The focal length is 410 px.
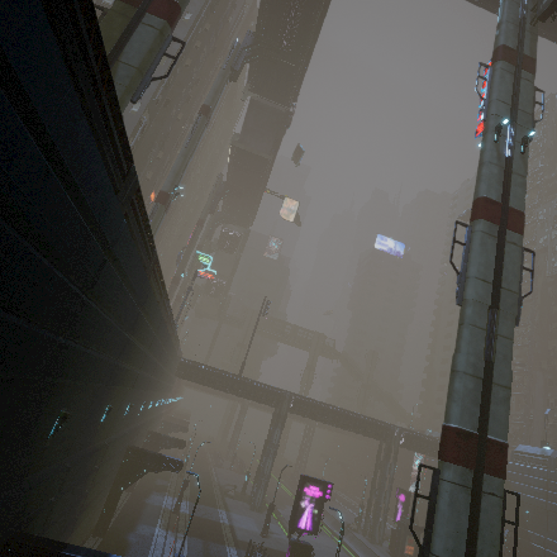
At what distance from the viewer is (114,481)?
1017 inches

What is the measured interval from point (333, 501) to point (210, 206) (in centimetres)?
4957

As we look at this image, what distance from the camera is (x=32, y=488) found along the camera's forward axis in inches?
398

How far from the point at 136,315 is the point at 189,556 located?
19907mm

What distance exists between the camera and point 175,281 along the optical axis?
54578 millimetres

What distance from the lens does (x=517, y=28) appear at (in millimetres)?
19211

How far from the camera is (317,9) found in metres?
33.5

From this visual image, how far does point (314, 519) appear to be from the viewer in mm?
27871

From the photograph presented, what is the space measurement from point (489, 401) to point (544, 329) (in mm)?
63795

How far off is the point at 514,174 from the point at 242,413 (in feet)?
233

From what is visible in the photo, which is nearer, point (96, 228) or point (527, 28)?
point (96, 228)

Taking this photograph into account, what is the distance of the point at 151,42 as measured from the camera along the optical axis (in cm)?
1475

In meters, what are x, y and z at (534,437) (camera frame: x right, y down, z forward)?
(38.34, 23.58, 59.80)

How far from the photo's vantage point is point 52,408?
994 centimetres

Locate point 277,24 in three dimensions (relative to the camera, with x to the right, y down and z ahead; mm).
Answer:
(-28, -23452, 36095)

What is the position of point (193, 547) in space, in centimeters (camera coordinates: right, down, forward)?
(-551, 1752, 2799)

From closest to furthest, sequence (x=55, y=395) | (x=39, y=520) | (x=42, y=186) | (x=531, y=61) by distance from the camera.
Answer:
1. (x=42, y=186)
2. (x=55, y=395)
3. (x=39, y=520)
4. (x=531, y=61)

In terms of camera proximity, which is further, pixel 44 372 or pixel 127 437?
pixel 127 437

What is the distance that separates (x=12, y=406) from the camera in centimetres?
769

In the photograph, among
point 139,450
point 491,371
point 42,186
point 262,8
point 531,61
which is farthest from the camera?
point 262,8

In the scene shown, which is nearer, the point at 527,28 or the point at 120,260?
the point at 120,260

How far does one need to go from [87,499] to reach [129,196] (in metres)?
15.1

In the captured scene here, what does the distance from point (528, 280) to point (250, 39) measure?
202 feet
